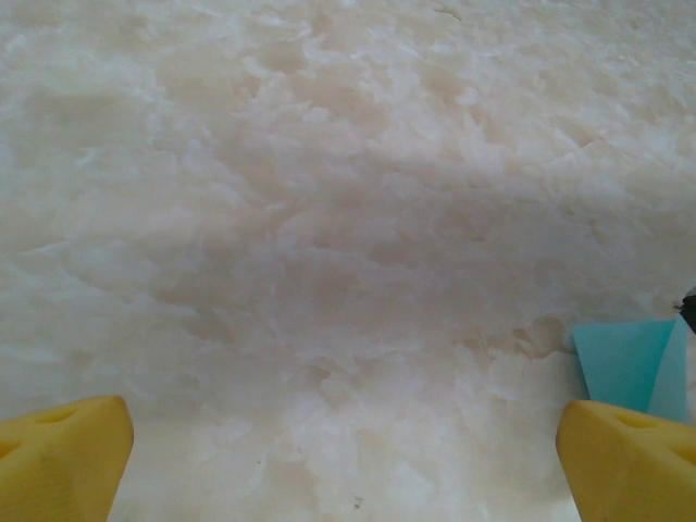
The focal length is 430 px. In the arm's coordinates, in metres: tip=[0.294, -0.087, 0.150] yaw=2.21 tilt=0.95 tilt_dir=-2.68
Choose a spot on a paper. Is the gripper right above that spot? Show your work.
Paper: at (625, 365)
Spot straight below the gripper: (277, 454)
Offset right in the picture ≈ 0.213 m
Offset up in the picture ≈ 0.054 m
Picture right, in the arm's axes = (cos(yaw), sin(yaw)) = (cos(2.21), sin(2.21)) = (-0.597, 0.803)
Picture up, in the arm's axes = (-sin(yaw), cos(yaw)) = (-0.803, -0.597)
Move = offset right × picture right + offset up × picture up = 0.213 × (-0.597, 0.803) + 0.054 × (-0.803, -0.597) = (-0.171, 0.139) m
Target = tip + move = (0.294, -0.087) + (-0.171, 0.139) = (0.123, 0.052) m
Length of the move = √((-0.171)² + 0.139²) = 0.220 m
Lined up (within 0.02 m)? 0.220 ≥ 0.02, so no
